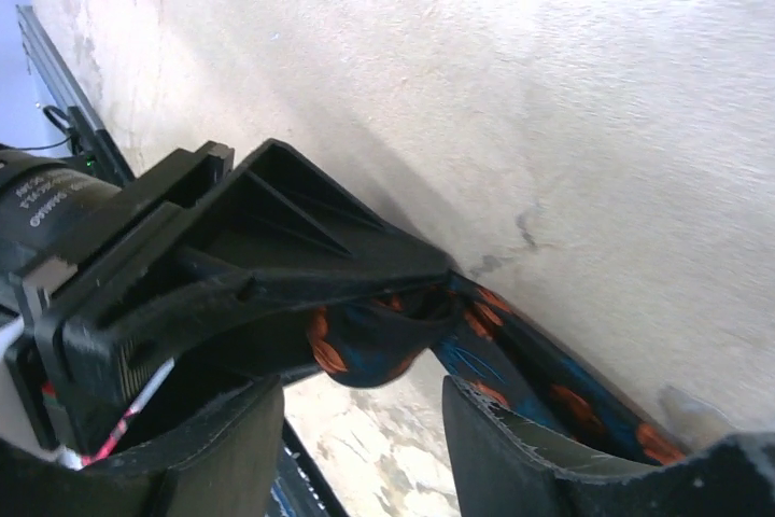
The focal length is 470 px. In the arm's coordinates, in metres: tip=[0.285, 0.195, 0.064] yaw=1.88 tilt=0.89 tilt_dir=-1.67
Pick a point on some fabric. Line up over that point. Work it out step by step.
Fabric: pixel (451, 318)
Spot straight below the gripper: (451, 327)
Offset right in the picture ≈ -0.001 m
Offset up in the picture ≈ 0.003 m
Picture right, in the arm's axes = (cos(yaw), sin(yaw)) = (cos(1.88), sin(1.88)) = (-0.304, 0.953)
Picture up, in the arm's axes = (-sin(yaw), cos(yaw)) = (-0.953, -0.304)
Move = offset right × picture right + offset up × picture up = -0.001 × (-0.304, 0.953) + 0.003 × (-0.953, -0.304) = (-0.003, -0.002) m
Goal = tip + move = (0.285, 0.195) + (-0.003, -0.002) = (0.282, 0.193) m
Distance to move = √((-0.003)² + (-0.002)²) = 0.004 m
Lined up before the move (within 0.02 m)? 0.004 < 0.02, so yes
